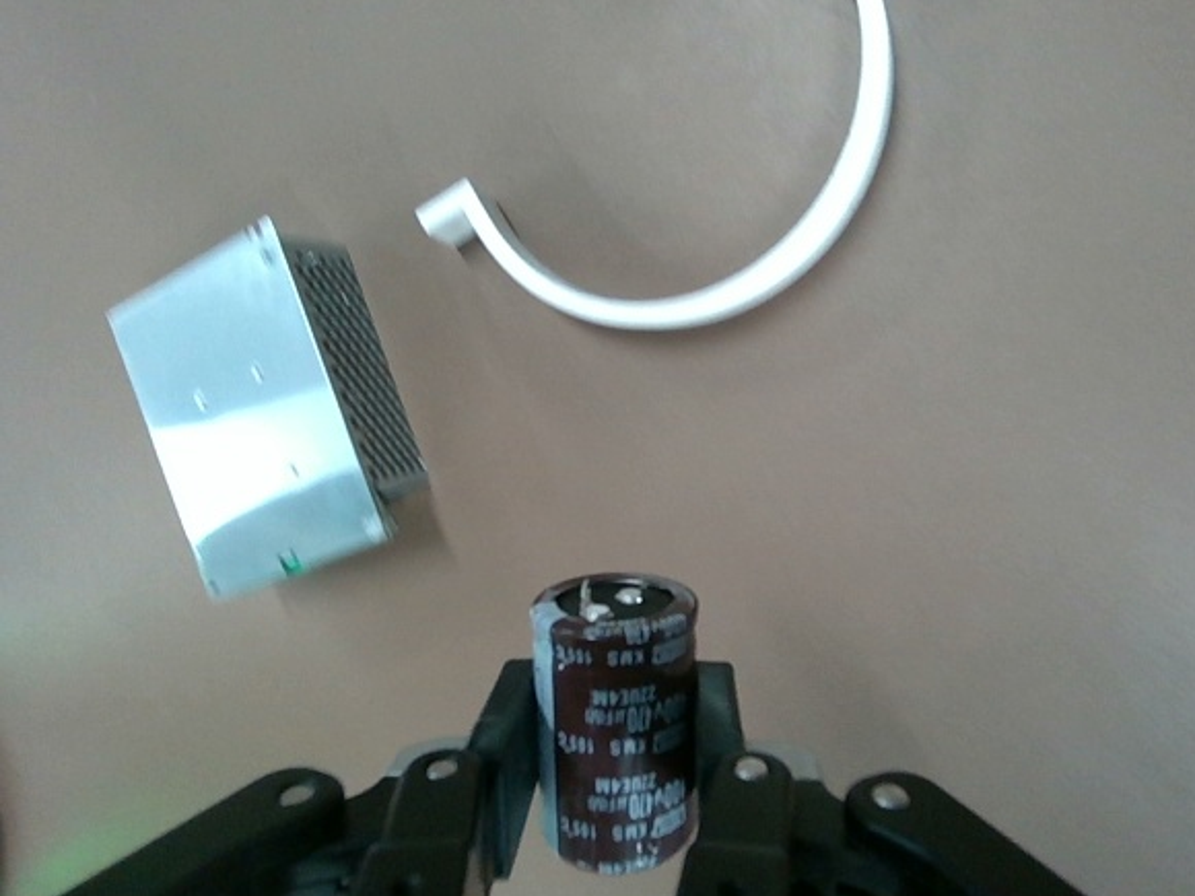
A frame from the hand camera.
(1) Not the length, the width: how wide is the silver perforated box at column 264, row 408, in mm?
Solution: 104 mm
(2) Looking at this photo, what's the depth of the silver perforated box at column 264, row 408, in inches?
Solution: 12.4 in
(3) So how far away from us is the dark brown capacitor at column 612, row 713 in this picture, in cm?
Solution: 13.4 cm
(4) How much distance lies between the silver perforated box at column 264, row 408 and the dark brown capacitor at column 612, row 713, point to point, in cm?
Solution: 24.2 cm
